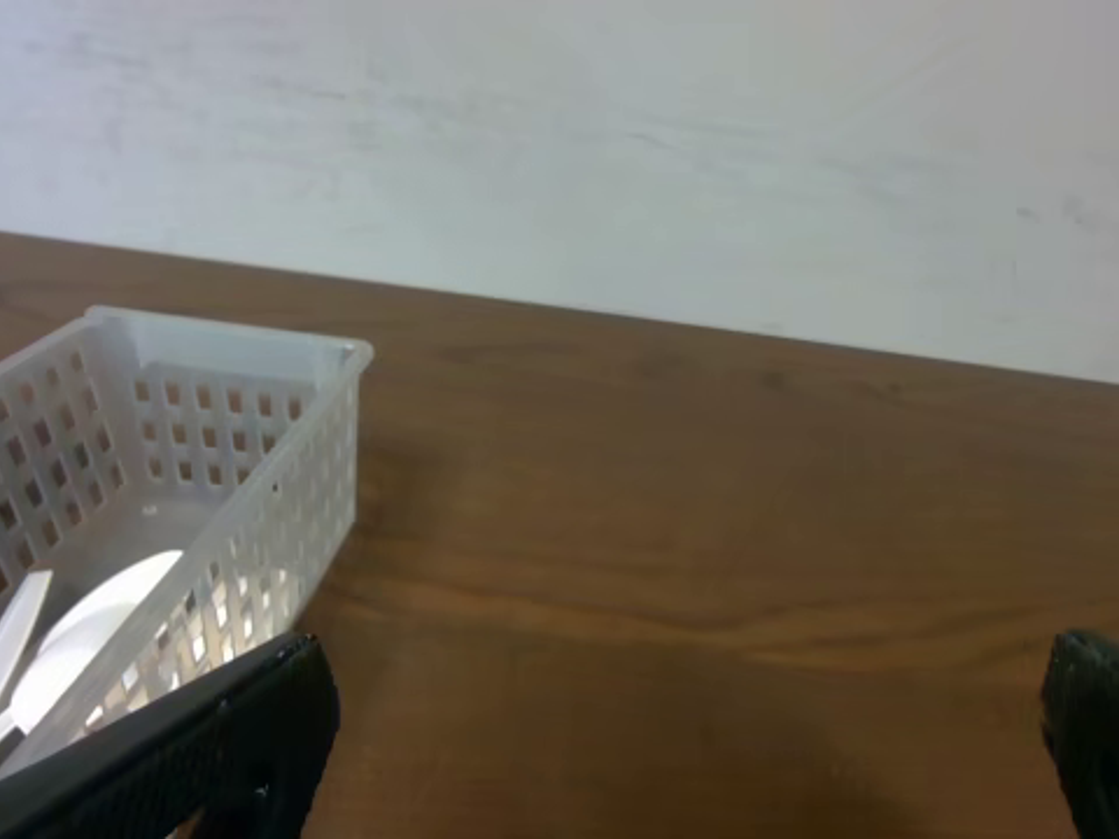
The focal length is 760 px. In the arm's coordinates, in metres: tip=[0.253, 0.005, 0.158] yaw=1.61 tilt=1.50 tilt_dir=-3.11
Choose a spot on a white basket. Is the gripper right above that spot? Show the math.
White basket: at (150, 439)
Spot straight below the gripper: below the image
Gap right in the image ~ -0.227 m
Gap up in the image ~ 0.227 m
Image right, in the arm's axes = (cos(yaw), sin(yaw)) = (cos(1.61), sin(1.61)) = (-0.039, 0.999)
Image up, in the arm's axes = (-sin(yaw), cos(yaw)) = (-0.999, -0.039)
Move = gap right * image right + gap up * image up = -0.227 * (-0.039, 0.999) + 0.227 * (-0.999, -0.039) = (-0.218, -0.236) m
New position = tip + move = (0.253, 0.005) + (-0.218, -0.236) = (0.035, -0.231) m
Distance to move = sqrt((-0.218)**2 + (-0.236)**2) = 0.321 m
Lined up (within 0.02 m)? 0.321 >= 0.02, so no
